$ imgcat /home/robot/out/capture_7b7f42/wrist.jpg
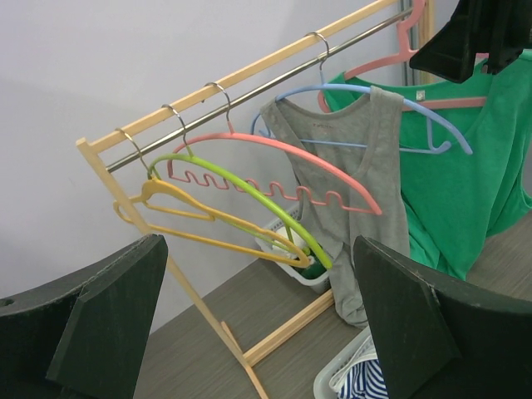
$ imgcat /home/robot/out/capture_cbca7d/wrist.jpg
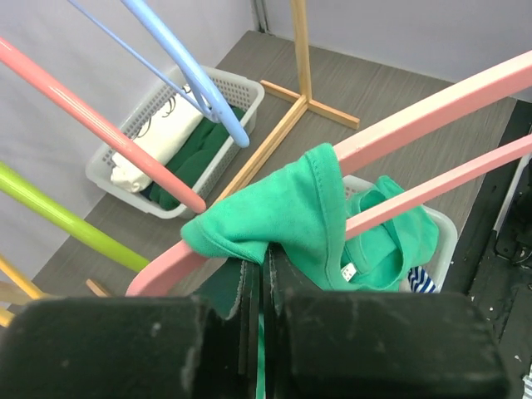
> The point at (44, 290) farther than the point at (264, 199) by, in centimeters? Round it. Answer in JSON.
{"answer_cm": 56}
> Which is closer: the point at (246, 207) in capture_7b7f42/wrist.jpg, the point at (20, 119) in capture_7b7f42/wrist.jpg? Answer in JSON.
{"answer": "point at (20, 119) in capture_7b7f42/wrist.jpg"}
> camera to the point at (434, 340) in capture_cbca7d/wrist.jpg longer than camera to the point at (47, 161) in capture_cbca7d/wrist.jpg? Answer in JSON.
{"answer": false}
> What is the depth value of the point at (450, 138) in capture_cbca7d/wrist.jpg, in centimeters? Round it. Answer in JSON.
{"answer_cm": 67}
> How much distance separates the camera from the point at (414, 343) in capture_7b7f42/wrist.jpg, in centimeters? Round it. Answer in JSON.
{"answer_cm": 9}
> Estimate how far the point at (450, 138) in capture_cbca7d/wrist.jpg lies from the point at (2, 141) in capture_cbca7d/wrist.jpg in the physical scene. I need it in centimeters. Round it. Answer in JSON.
{"answer_cm": 83}
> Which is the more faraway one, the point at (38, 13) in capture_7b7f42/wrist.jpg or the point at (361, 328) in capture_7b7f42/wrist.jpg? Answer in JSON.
{"answer": "point at (361, 328) in capture_7b7f42/wrist.jpg"}
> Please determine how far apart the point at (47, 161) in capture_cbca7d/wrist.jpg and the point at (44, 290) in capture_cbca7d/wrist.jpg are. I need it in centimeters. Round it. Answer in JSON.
{"answer_cm": 27}
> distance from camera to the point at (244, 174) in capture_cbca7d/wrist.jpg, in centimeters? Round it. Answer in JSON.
{"answer_cm": 68}
